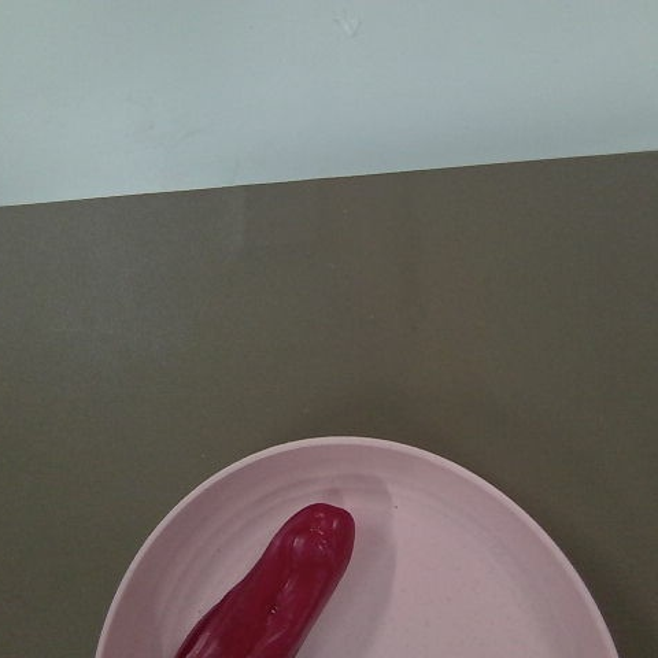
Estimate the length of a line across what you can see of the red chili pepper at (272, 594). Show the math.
Real size ≈ 3.1 cm
Opposite edges: (248, 573), (310, 627)
Size in the image = √((310 - 248)² + (627 - 573)²) = 82 px
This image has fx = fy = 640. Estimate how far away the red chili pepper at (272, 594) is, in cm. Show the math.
Distance from the camera = focal length · real size / size in the image = 640 · 3.1 / 82 = 24.2 cm
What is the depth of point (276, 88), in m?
0.45
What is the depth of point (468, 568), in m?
0.25
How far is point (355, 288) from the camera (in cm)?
29.5
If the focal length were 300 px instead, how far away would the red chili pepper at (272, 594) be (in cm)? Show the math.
Distance from the camera = focal length · real size / size in the image = 300 · 3.1 / 82 = 11.3 cm
